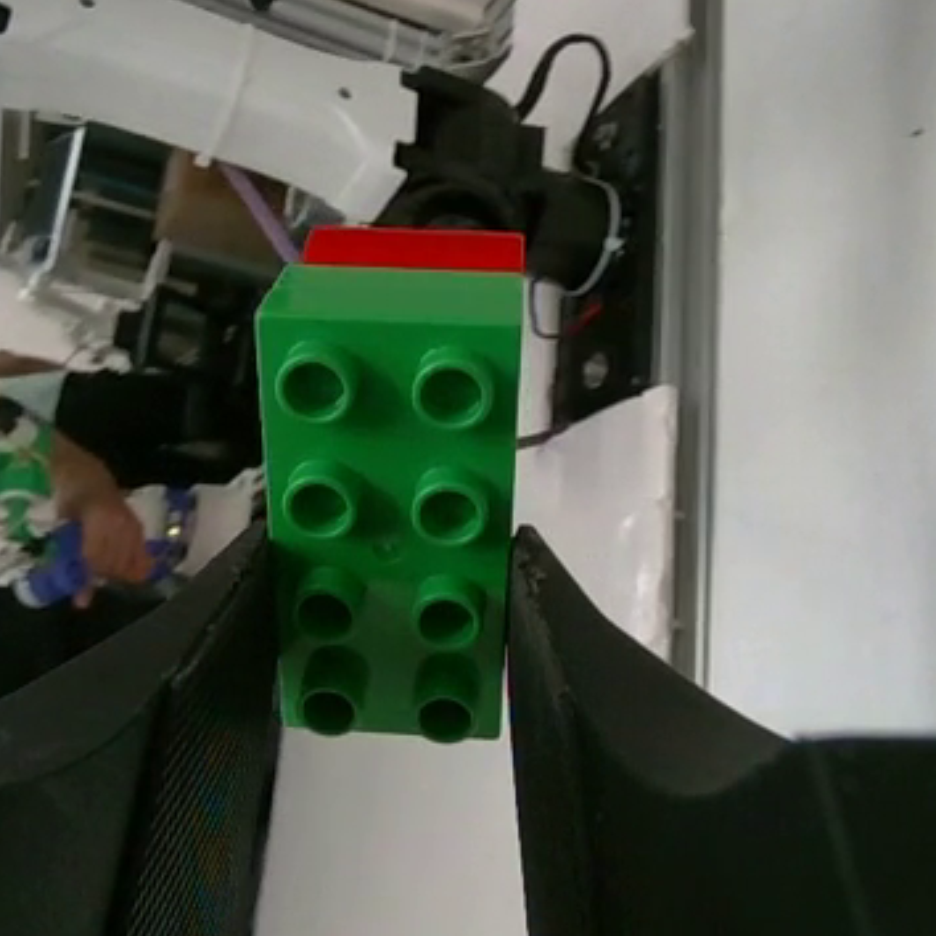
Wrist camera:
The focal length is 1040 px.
Edge to edge, how wide is the green block at (384, 363), in inches?

About 1.2 inches.

Estimate the actual length of the green block at (384, 363). Answer in inches.

Estimated 2.5 inches.

Can you tell how far the green block at (384, 363) is from the camera, in inches?

Maybe 4.8 inches.

